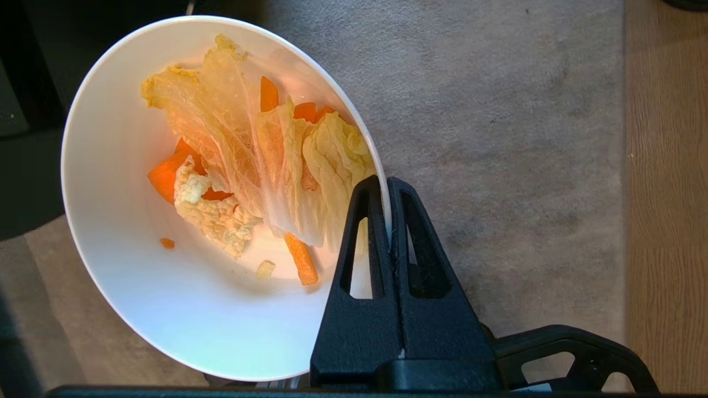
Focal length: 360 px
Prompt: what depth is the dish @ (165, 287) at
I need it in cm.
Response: 15.2

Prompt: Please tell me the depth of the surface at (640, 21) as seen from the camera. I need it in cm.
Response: 58.6

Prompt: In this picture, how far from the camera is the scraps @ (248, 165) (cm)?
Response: 13.8

